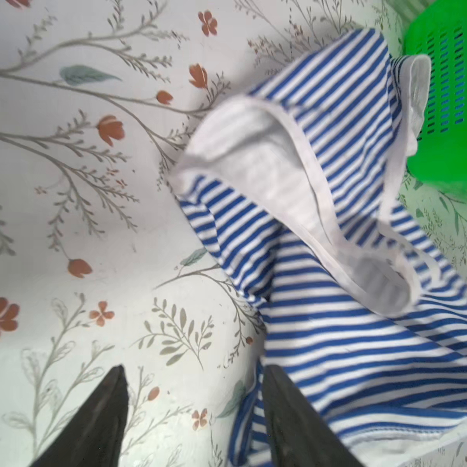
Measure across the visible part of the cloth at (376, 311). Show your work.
True size: about 27.5 cm
Edge pixels: (280, 72), (429, 444)
Apparent size = sqrt((429 - 280)^2 + (444 - 72)^2) = 401 px
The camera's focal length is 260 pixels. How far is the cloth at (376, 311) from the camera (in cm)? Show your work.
Depth = focal length * true size / apparent size = 260 * 27.5 / 401 = 17.8 cm
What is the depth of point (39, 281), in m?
0.129
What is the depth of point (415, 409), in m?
0.185
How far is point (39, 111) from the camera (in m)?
0.132
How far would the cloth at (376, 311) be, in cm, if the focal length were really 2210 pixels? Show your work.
Depth = focal length * true size / apparent size = 2210 * 27.5 / 401 = 151.6 cm
